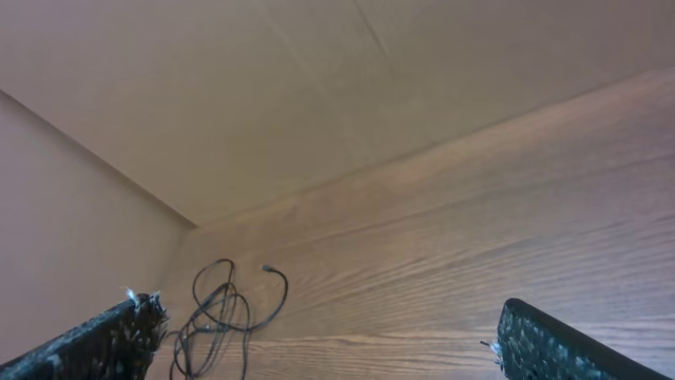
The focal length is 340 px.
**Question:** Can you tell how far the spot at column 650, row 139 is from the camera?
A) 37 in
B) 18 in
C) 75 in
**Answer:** B

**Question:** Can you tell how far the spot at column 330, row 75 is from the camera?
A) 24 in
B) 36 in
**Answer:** A

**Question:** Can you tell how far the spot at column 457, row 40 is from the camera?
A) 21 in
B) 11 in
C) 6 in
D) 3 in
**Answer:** A

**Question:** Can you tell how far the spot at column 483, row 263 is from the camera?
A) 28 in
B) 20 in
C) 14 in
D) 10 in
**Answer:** B

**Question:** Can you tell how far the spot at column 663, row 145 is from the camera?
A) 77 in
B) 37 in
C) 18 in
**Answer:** C

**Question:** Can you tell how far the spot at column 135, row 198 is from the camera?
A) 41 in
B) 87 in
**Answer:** A

